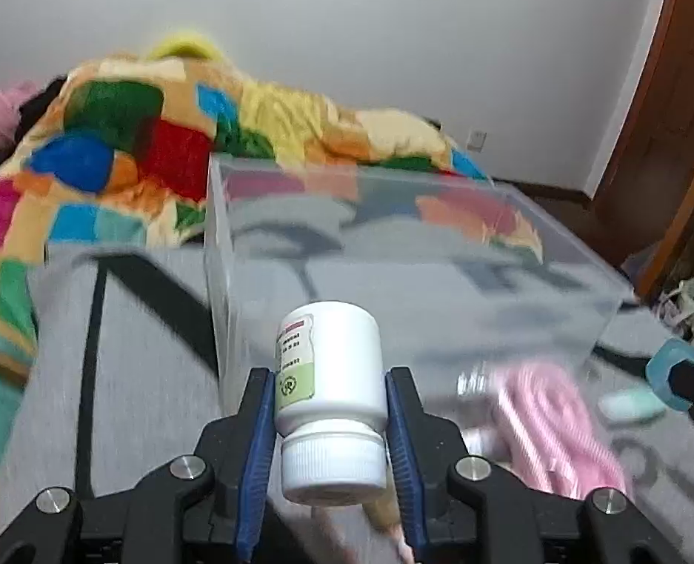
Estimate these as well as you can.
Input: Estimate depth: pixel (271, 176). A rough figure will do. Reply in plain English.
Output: Pixel (271, 176) sits about 0.30 meters away.
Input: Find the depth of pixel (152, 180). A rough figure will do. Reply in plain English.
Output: I'd say 0.64 meters.
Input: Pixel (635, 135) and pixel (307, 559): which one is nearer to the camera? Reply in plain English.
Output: It's pixel (307, 559).
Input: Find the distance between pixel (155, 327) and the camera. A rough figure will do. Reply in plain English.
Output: Its depth is about 0.25 meters.
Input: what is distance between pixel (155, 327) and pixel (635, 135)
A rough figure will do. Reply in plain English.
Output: roughly 2.55 meters
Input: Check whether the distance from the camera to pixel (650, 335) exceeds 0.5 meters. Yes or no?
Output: no
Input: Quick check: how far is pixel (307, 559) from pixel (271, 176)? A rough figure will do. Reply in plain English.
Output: About 0.24 meters apart.
